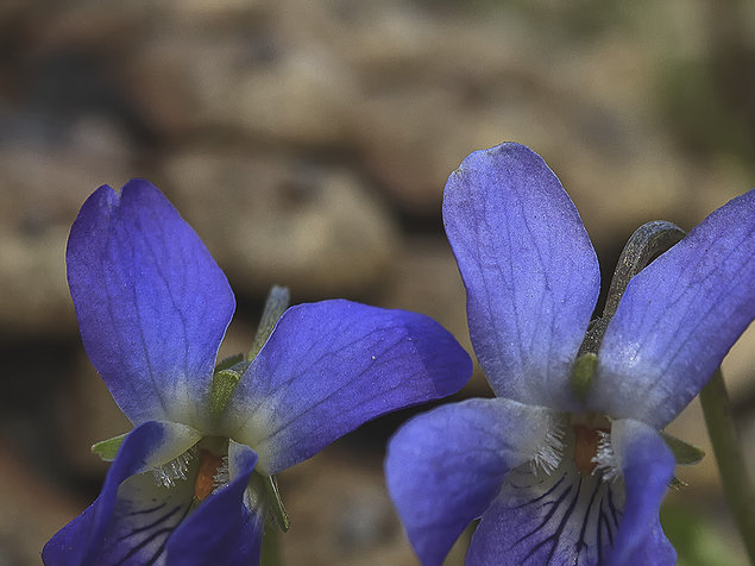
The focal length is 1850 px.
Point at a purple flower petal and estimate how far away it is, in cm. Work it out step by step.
Location: (521, 271)
Edge pixels: (498, 146), (547, 406)
Span in the image = √((547 - 498)² + (406 - 146)²) = 265 px
Physical span ≈ 1.1 cm
Distance from the camera = focal length × physical span / span in the image = 1850 × 1.1 / 265 = 7.7 cm
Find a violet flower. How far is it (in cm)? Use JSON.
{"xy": [557, 426], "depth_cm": 8.1}
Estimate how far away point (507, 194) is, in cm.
7.9
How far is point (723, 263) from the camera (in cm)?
7.7
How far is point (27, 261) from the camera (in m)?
0.121
